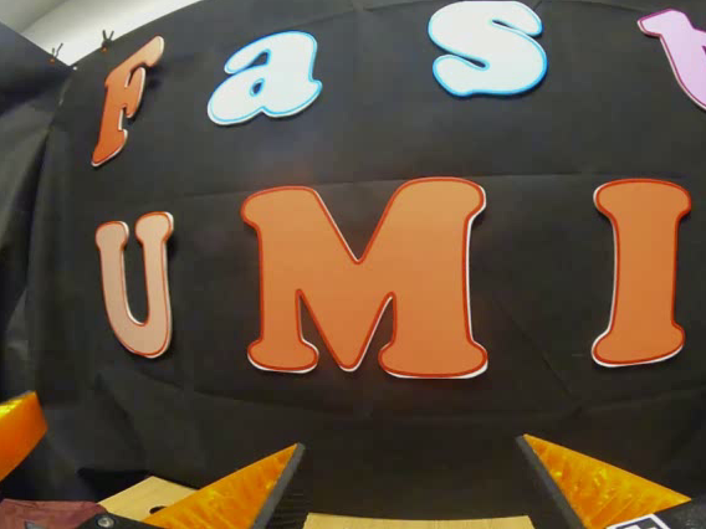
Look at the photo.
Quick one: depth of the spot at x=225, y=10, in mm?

About 685 millimetres.

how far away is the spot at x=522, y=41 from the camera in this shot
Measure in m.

Estimated at 0.468 metres.

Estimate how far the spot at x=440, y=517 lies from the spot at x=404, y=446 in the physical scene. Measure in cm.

I get 20.6 centimetres.

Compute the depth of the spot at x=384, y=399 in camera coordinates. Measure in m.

It's roughly 0.527 metres from the lens.

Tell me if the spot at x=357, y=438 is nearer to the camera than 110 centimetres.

Yes

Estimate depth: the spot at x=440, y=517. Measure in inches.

It's 21.7 inches away.

